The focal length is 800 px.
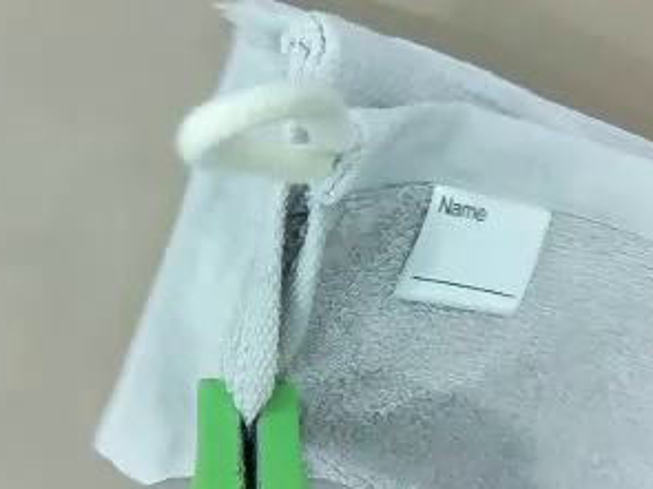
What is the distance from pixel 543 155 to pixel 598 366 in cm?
6.0

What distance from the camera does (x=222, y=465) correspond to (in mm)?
130

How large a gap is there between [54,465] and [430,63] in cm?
20.0

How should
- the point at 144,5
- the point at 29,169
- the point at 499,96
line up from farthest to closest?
the point at 29,169, the point at 144,5, the point at 499,96

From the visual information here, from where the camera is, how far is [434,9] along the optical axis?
8.61 inches

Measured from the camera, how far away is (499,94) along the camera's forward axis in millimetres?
203

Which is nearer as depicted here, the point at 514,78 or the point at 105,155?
the point at 514,78

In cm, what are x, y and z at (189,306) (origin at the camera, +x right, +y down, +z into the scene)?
(-4.1, 1.9, 23.9)

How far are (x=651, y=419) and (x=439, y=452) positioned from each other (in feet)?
0.203

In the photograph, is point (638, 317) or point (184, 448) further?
point (184, 448)

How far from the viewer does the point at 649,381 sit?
211 mm

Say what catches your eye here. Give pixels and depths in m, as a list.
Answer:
- cream-white towel (523, 375): 0.213 m

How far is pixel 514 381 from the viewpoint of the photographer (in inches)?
8.42

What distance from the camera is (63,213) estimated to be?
256 millimetres

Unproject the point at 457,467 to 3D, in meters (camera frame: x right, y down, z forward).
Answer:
(0.037, 0.062, 0.215)

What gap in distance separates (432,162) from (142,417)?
0.405 feet

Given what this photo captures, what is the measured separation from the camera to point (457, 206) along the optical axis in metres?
0.207

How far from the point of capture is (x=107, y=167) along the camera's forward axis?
249 mm
